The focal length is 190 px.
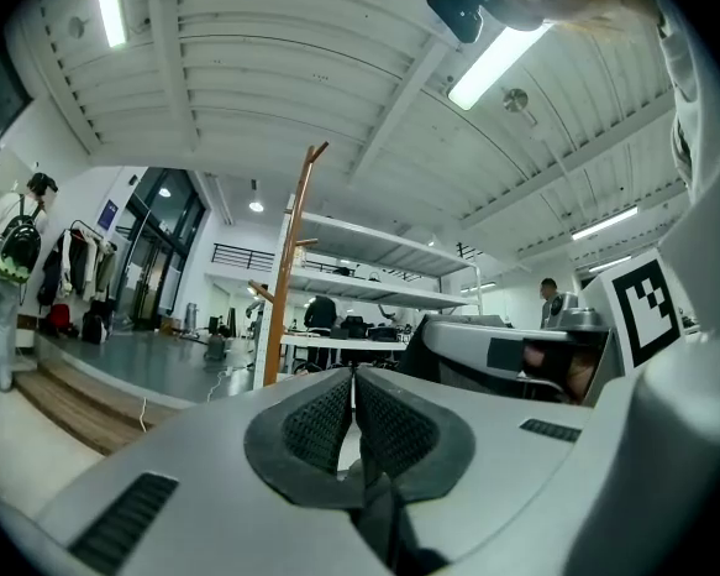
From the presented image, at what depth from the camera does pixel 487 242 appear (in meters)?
3.199

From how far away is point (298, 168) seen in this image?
1.771m

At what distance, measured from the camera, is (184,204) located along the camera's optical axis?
12.652ft

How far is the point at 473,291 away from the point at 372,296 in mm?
4397

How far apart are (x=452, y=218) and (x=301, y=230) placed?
2429 millimetres

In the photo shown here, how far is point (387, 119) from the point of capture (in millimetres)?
1219

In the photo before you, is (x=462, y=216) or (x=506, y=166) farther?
(x=462, y=216)

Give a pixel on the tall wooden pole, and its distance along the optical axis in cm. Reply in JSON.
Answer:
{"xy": [288, 275], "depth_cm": 46.6}

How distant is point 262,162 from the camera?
5.279ft

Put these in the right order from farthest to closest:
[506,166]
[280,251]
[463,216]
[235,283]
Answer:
[235,283] > [463,216] > [506,166] > [280,251]

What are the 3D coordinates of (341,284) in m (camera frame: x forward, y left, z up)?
(1.304, 0.130, 0.021)

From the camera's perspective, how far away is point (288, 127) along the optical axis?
1406mm

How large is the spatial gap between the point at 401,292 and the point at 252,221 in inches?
279.32

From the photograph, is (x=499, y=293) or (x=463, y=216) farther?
(x=499, y=293)

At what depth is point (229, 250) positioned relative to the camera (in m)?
5.748

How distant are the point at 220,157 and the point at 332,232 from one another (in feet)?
5.100

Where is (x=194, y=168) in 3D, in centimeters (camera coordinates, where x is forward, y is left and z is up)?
(142.6, 185.6, 133.1)

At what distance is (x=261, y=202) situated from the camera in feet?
17.139
